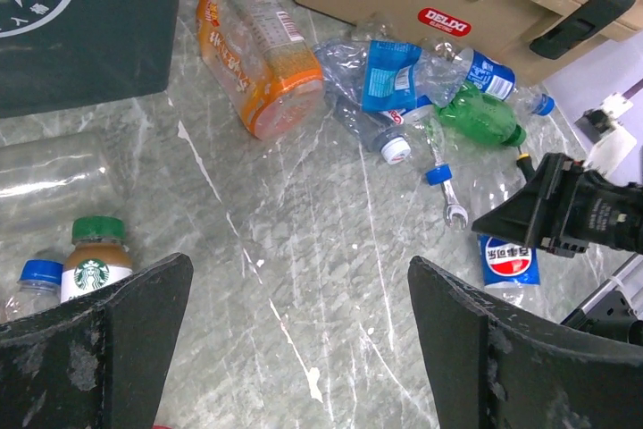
If a scanner swept across the photo starting from its left edge, which would it reach first, the orange bottle seen at (263, 63) or the spanner?
the orange bottle
Turn the picture a full 360 degrees. Is the spanner now to the right or left of the orange bottle seen at (263, 63)?
right
Suppose the picture is drawn on a screen starting at its top row. Which shows up first, the green bottle seen at (478, 116) or the spanner?
the green bottle
